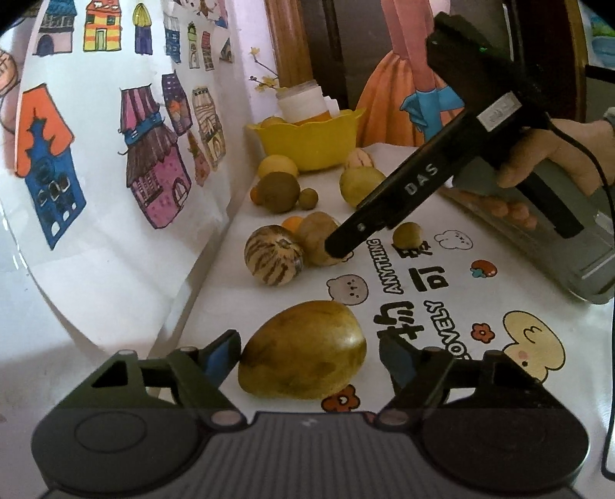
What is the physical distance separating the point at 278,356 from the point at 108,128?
0.17 m

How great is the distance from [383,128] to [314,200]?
57.5cm

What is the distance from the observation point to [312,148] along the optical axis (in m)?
0.44

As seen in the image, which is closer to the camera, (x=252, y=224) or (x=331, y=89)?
(x=252, y=224)

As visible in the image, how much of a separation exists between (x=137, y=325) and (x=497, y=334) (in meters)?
0.23

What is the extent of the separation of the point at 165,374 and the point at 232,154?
360 mm

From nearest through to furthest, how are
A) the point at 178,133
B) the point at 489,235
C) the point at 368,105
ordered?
the point at 178,133 → the point at 489,235 → the point at 368,105

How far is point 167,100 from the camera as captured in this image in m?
0.19

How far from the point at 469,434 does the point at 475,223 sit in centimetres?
29.9

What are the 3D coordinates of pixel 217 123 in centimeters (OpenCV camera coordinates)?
(-11.8, -18.1, 31.7)

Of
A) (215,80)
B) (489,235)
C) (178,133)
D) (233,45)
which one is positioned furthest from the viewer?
(233,45)

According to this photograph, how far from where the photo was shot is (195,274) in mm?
248

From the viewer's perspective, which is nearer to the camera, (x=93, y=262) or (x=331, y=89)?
(x=93, y=262)

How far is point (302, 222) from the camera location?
0.815 feet

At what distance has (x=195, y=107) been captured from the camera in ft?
0.84

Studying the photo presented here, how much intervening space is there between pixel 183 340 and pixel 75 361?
0.10m

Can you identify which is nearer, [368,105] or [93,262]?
[93,262]

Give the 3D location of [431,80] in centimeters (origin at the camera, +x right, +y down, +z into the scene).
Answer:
(36.7, -56.0, 67.0)

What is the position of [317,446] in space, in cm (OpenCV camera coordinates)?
(0.2, 3.7, 4.9)

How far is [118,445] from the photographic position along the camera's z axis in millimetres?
41

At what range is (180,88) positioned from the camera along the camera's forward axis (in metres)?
0.21

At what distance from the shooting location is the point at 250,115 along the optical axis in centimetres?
49.8

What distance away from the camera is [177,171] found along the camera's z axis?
0.21 meters
